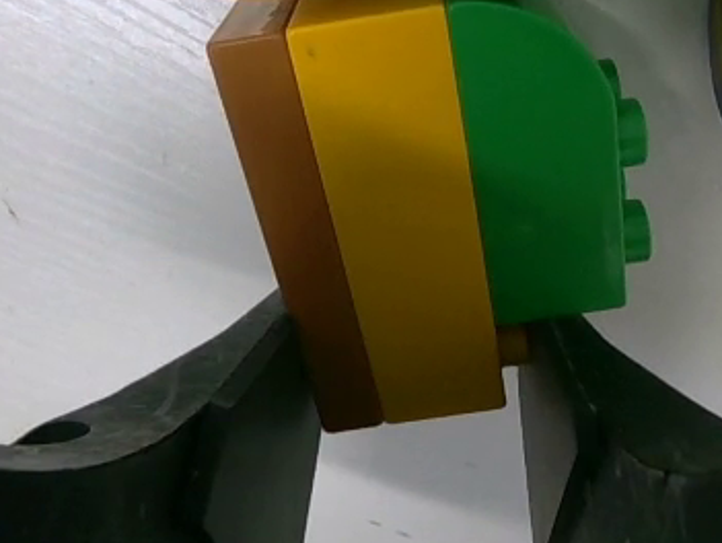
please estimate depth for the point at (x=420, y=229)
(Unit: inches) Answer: ~4.2 inches.
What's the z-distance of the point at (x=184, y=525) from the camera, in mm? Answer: ~74 millimeters.
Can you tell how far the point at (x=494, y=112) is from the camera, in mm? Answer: ~98 millimeters.
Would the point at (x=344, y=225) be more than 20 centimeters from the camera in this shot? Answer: No.
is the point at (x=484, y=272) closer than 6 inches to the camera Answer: Yes.
